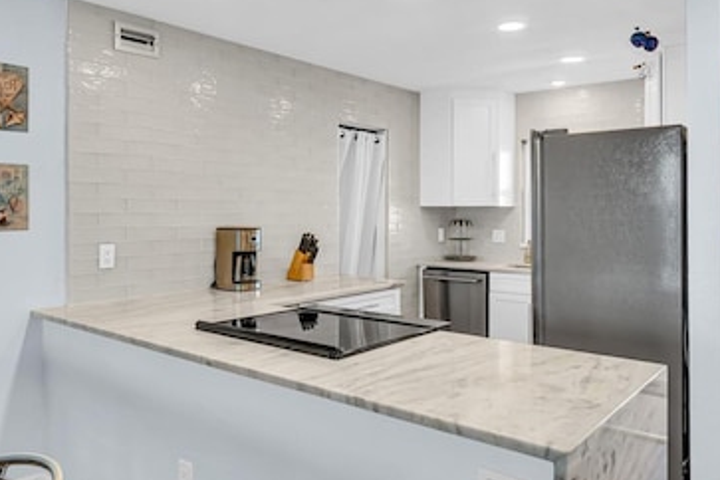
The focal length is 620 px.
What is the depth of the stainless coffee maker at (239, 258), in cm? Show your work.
Endpoints: (237, 226), (237, 291)
Actual size: about 36.0 cm
Apparent size = 291 - 226 = 65 px
Distance from the camera = focal length * actual size / apparent size = 620 * 36.0 / 65 = 343.4 cm
